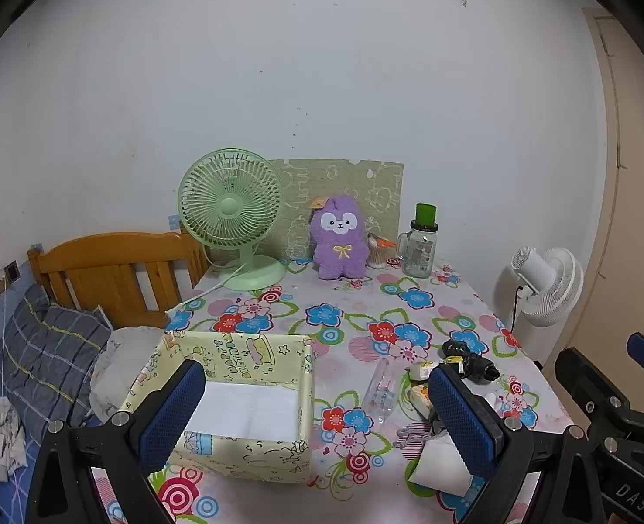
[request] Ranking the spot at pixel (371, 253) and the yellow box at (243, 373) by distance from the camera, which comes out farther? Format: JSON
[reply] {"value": "spot at pixel (371, 253)"}
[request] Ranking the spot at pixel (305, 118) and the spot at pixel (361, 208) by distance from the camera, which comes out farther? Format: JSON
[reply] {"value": "spot at pixel (361, 208)"}
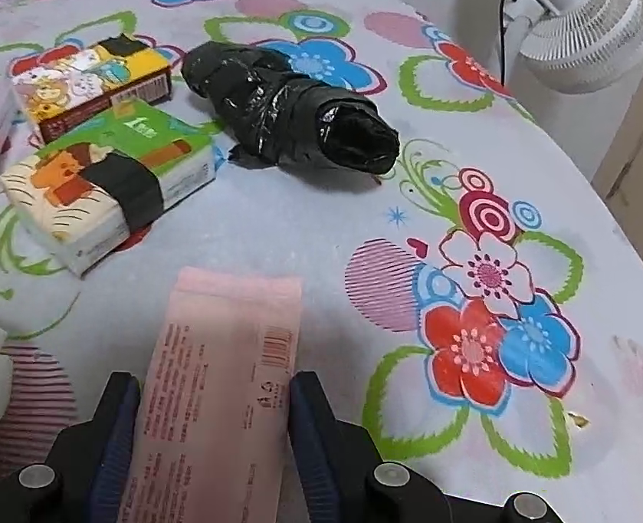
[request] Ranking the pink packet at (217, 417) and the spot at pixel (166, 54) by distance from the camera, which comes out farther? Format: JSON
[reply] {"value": "spot at pixel (166, 54)"}
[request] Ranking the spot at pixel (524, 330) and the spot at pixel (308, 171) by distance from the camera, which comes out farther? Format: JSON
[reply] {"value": "spot at pixel (308, 171)"}
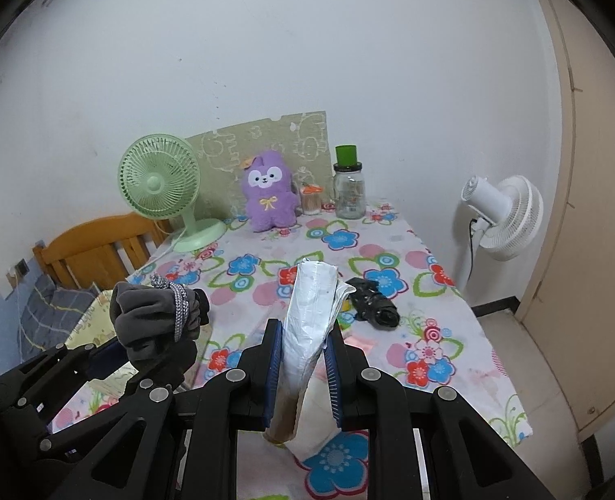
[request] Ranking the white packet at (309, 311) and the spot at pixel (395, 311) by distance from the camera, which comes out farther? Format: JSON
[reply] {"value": "spot at pixel (395, 311)"}
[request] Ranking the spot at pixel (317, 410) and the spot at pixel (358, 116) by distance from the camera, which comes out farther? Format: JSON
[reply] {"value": "spot at pixel (358, 116)"}
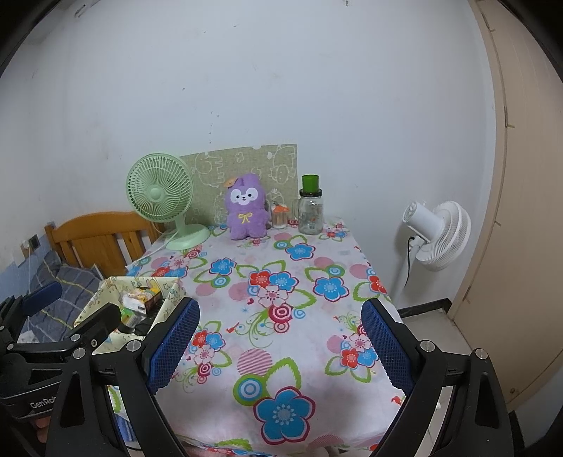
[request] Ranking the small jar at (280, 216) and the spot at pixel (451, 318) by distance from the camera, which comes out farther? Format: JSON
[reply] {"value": "spot at pixel (451, 318)"}
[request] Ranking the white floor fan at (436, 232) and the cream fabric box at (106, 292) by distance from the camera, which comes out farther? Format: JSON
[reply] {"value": "white floor fan"}
